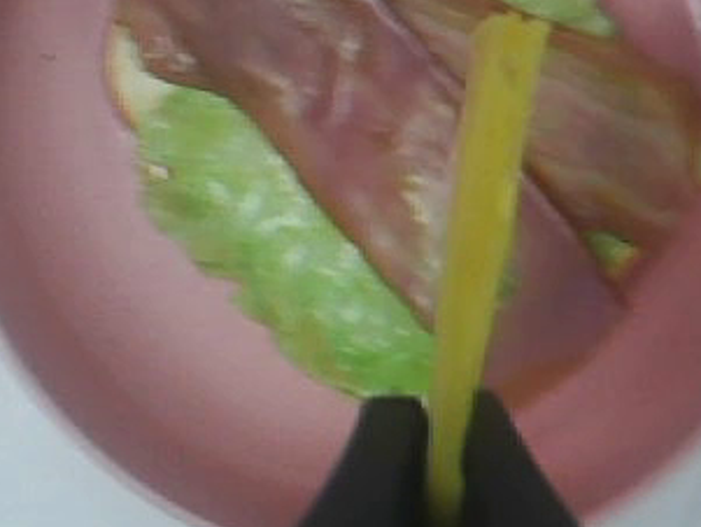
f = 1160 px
**Please tell me the depth of the point at x=655, y=61 as seen from the camera. Give it in inches. Digits only.**
10.2

**What's the distance from my viewpoint to the point at x=292, y=85? Give it in inches. Digits only.**
10.3

**i need the depth for the point at x=222, y=131
Give it in inches. Digits only.**
10.5

**the camera and the point at x=61, y=87 less than 20 inches apart? Write 1 for yes and 0 for no.**
1

**Between the point at x=61, y=87 and the point at x=292, y=85, what's the distance? Give it in inches. Digits only.**
2.4

